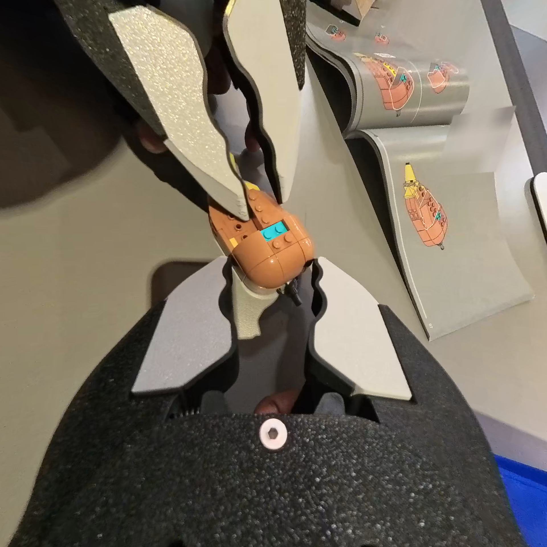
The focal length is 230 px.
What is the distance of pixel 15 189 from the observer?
13.3 cm

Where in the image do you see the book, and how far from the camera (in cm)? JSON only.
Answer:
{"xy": [444, 237], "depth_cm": 19.2}

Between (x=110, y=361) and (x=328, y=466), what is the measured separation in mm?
65

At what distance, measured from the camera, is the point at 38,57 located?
156mm

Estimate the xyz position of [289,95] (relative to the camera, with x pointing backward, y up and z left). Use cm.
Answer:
(-11.3, 8.7, -0.8)

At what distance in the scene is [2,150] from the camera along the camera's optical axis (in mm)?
136

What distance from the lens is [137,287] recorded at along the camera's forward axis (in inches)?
5.30

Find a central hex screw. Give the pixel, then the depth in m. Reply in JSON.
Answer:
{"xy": [272, 434], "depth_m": 0.053}

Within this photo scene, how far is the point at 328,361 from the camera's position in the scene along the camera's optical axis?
0.070 m

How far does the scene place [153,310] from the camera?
0.087 metres

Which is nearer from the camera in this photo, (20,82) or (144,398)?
(144,398)

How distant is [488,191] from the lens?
211 millimetres

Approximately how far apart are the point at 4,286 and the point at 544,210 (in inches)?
17.61

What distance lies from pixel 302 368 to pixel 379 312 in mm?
75

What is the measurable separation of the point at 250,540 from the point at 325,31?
34.8cm

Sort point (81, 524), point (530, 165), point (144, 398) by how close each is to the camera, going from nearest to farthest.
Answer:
point (81, 524), point (144, 398), point (530, 165)

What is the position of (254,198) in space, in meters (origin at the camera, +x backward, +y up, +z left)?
(-0.138, 0.045, 0.011)

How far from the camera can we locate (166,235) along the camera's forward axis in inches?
5.77

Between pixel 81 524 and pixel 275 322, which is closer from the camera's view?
pixel 81 524
